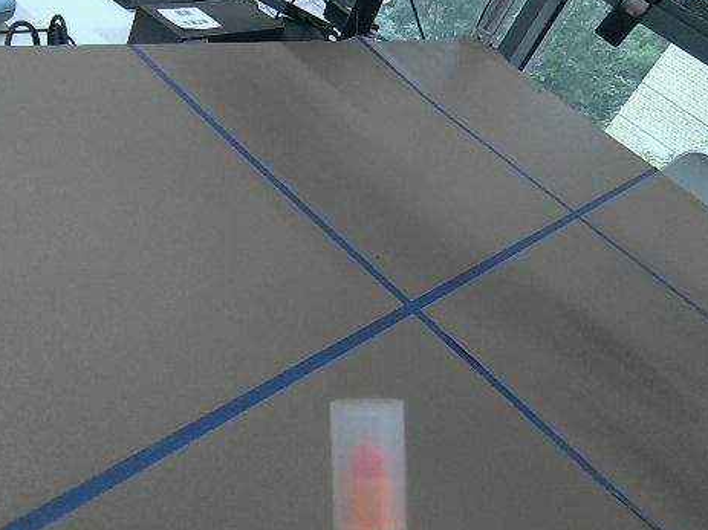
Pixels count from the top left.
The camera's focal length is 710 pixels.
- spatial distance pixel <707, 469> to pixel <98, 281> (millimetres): 513
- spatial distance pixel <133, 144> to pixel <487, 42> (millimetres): 905
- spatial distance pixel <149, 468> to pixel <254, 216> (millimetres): 266
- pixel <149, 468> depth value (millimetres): 368
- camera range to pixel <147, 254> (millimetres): 493
